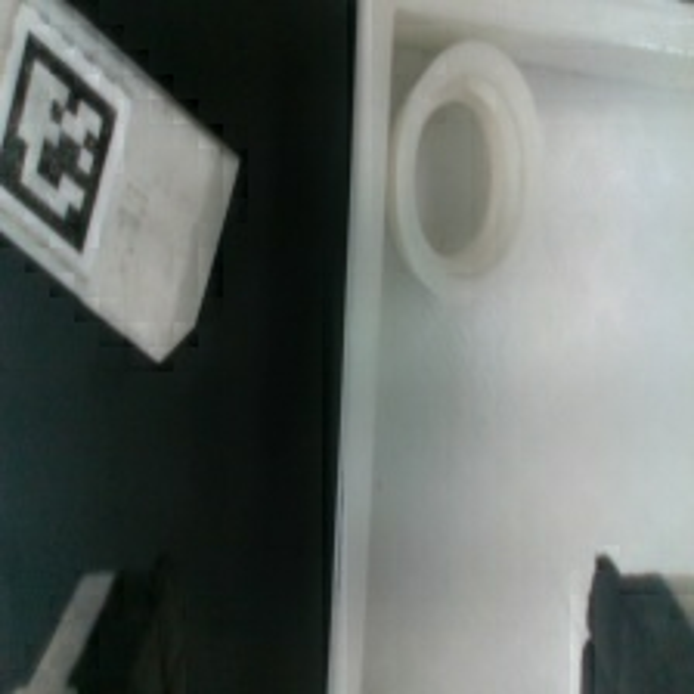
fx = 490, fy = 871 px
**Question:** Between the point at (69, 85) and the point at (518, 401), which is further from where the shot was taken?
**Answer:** the point at (518, 401)

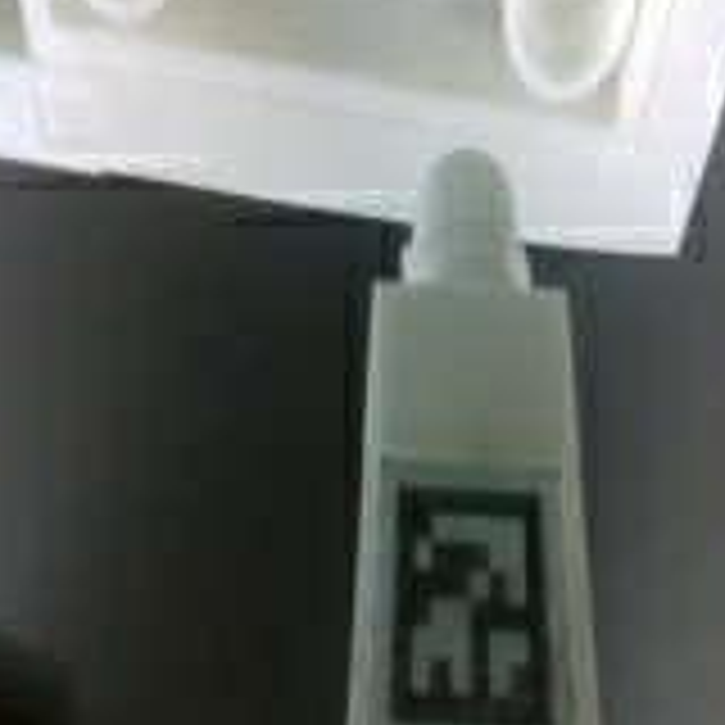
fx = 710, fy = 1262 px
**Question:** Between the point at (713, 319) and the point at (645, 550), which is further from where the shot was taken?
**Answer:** the point at (645, 550)

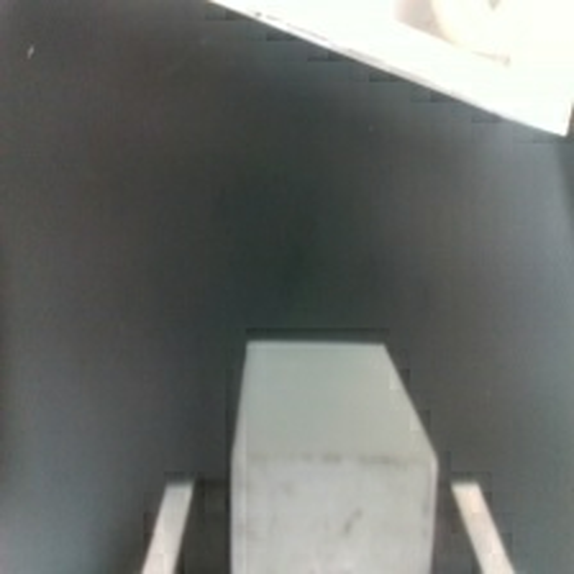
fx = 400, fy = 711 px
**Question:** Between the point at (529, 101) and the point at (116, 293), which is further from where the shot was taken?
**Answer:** the point at (116, 293)

